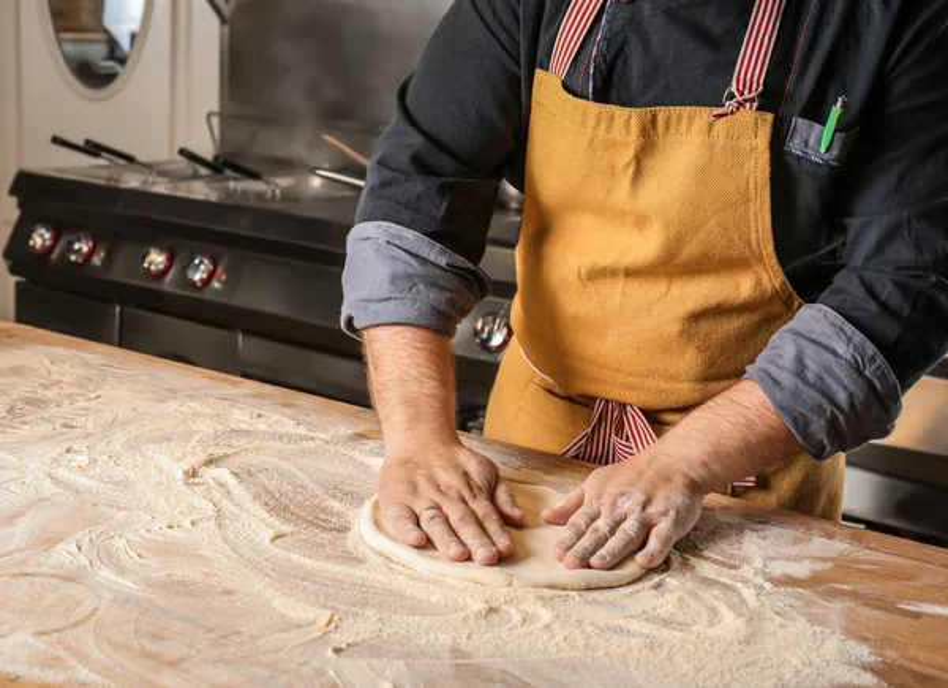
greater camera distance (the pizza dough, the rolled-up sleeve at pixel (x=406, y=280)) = the rolled-up sleeve
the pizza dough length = 0.23 m
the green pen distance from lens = 1.62 m
